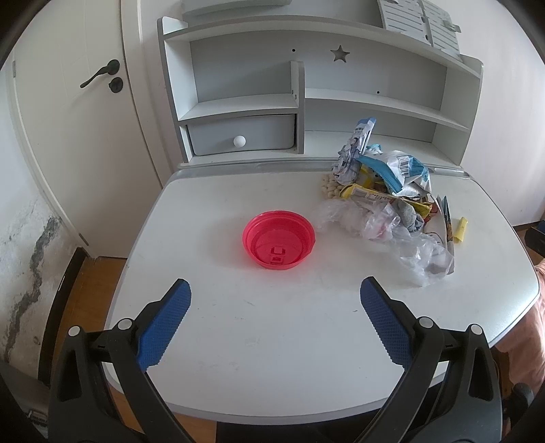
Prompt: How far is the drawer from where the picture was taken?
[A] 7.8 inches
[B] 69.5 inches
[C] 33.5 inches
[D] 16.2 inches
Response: [D] 16.2 inches

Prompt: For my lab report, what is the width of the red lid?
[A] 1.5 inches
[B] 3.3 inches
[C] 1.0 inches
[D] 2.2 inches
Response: [B] 3.3 inches

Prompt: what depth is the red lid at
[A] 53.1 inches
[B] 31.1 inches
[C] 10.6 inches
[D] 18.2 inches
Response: [C] 10.6 inches

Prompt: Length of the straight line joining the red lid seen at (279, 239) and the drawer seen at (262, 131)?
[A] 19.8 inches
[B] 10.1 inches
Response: [B] 10.1 inches

